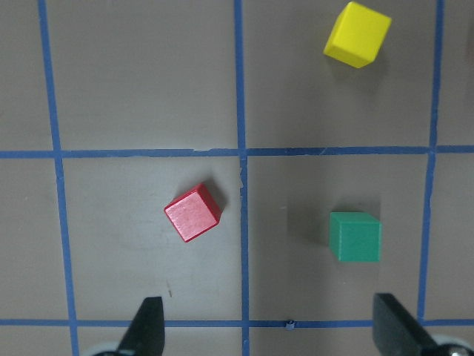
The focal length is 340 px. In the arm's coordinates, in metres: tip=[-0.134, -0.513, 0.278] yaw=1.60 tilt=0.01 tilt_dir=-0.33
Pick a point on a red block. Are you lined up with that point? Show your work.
Red block: at (193, 213)
Spot straight below the gripper: (251, 195)
Offset right in the image ~ -0.068 m
Offset up in the image ~ -0.010 m
Image right, in the arm's axes = (cos(yaw), sin(yaw)) = (cos(1.60), sin(1.60)) = (-0.029, 1.000)
Image up, in the arm's axes = (-sin(yaw), cos(yaw)) = (-1.000, -0.029)
Move = offset right * image right + offset up * image up = -0.068 * (-0.029, 1.000) + (-0.010) * (-1.000, -0.029) = (0.012, -0.068) m
New position = tip + move = (-0.134, -0.513) + (0.012, -0.068) = (-0.122, -0.581) m
Distance to move = sqrt(0.012**2 + (-0.068)**2) = 0.069 m
Lined up (within 0.02 m)? 0.069 >= 0.02, so no
